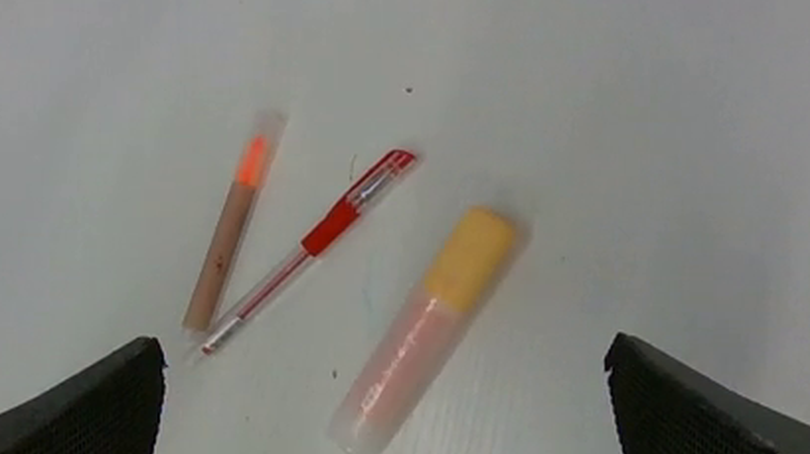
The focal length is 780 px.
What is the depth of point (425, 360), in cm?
33.2
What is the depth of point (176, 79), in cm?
42.2
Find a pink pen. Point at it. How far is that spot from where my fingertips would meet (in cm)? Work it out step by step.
Where the fingertips would meet: pixel (383, 358), depth: about 14.9 cm
Pink pen: pixel (378, 180), depth: about 35.5 cm
Forward = object depth - fingertip depth = 35.5 - 14.9 = 20.6 cm
Right of the fingertips: about -0.5 cm
Down from the fingertips: about -5.3 cm
Distance = sqrt(forward^2 + right^2 + down^2) = sqrt(20.6^2 + (-0.5)^2 + (-5.3)^2) = 21.3 cm
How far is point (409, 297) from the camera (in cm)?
33.9
